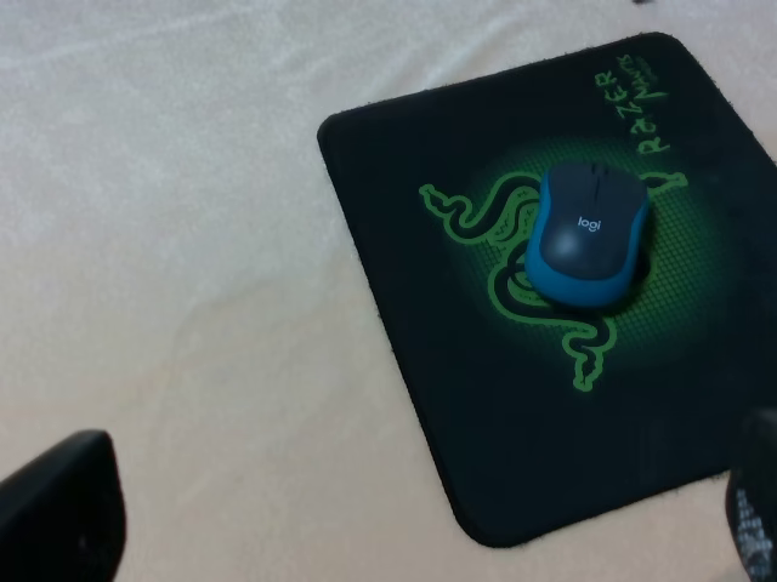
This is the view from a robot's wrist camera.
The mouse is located 269 mm from the end effector's fingertips.
